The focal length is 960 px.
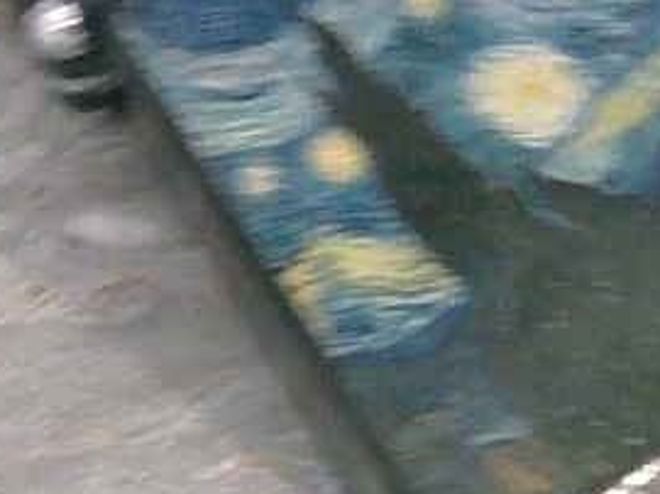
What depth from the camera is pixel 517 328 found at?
240mm

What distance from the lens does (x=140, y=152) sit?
0.345 metres

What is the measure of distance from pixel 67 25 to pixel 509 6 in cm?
13.4

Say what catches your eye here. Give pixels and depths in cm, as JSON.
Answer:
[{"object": "silver latch", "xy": [57, 28], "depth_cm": 29.3}]

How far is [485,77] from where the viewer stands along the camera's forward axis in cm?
26.8

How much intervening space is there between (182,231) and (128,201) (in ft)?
0.075

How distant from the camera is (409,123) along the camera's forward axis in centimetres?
26.2

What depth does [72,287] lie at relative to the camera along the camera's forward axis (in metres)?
0.324

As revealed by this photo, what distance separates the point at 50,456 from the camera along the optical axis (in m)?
0.303

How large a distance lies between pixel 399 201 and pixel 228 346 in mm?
95

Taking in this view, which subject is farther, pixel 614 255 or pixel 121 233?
pixel 121 233

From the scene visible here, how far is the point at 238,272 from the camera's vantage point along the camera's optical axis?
247 mm

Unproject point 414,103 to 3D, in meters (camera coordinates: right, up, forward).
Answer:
(0.022, 0.039, 0.264)

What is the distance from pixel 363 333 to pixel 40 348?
0.132 meters

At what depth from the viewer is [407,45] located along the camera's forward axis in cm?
27.1

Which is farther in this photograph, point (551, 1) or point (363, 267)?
point (551, 1)

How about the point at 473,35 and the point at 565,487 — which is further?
the point at 473,35

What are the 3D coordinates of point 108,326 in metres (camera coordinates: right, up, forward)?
(-0.074, -0.027, 0.320)
